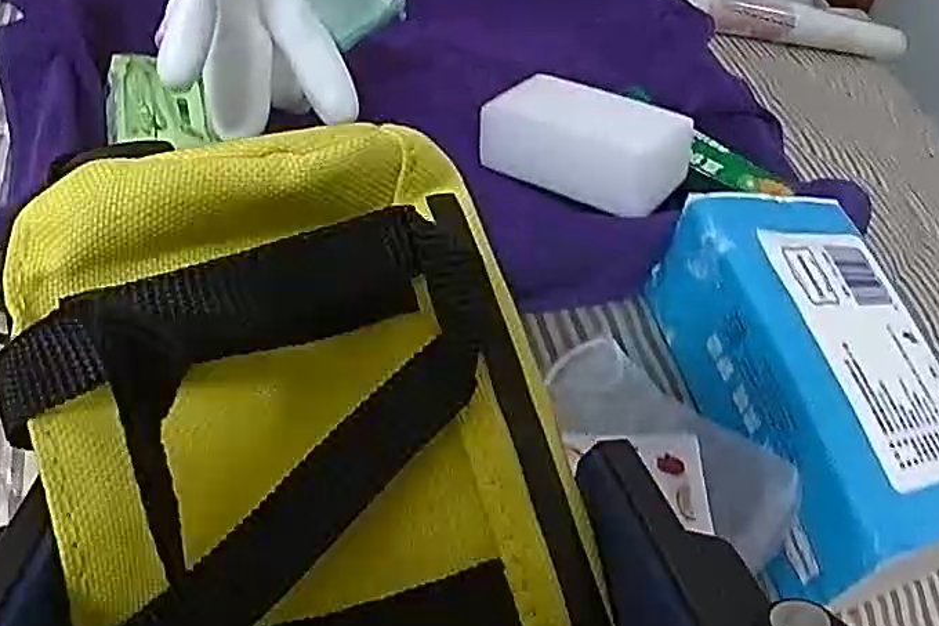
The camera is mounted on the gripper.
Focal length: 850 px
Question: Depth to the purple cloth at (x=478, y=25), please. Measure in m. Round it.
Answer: That's 0.45 meters.

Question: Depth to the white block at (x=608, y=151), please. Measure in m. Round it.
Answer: That's 0.33 meters.

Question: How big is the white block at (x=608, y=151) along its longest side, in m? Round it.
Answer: About 0.09 meters.

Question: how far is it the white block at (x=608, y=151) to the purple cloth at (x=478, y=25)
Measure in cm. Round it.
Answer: My estimate is 15 centimeters.

